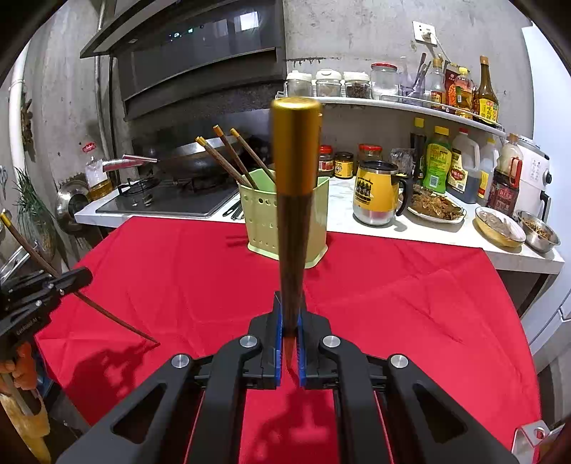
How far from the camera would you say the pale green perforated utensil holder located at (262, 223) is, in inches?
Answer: Around 14.1in
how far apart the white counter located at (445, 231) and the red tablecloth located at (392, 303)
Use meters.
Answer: Around 0.300m
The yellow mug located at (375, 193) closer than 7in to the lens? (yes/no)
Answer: No
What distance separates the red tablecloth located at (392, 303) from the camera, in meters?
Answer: Around 0.283m
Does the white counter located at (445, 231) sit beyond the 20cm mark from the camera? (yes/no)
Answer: Yes
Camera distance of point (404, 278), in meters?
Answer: Around 0.320m
